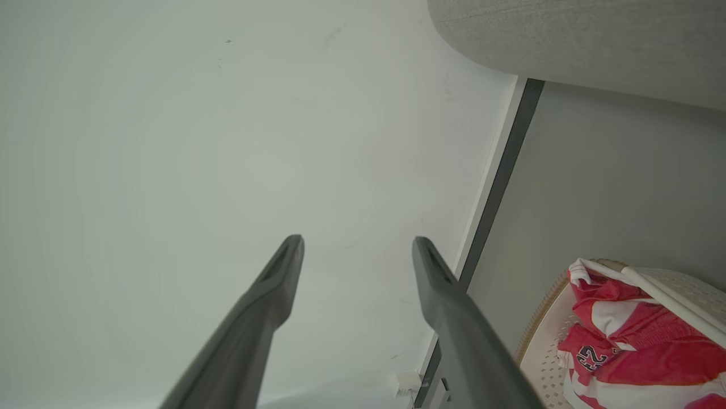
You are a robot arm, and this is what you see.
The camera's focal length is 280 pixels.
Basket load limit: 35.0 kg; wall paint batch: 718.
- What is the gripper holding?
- The gripper isn't holding anything.
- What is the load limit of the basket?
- The basket's load limit is 35.0 kg.
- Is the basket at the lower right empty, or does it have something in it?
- It has red and white fabric in it.
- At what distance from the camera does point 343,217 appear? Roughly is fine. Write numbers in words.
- sixty-four centimetres
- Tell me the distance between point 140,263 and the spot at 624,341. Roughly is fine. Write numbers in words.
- eighty-five centimetres
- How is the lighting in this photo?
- Dim and soft, with a slight greenish tint.
